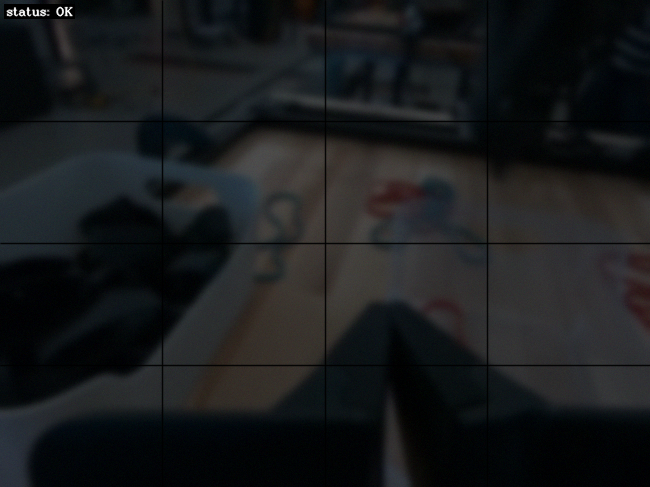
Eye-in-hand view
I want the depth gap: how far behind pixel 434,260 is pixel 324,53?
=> About 45.9 in
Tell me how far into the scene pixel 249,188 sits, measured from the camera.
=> About 11.6 in
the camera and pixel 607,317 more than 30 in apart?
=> No
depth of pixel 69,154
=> About 103.2 in
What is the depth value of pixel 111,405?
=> About 6.8 in
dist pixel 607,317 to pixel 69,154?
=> About 114.8 in
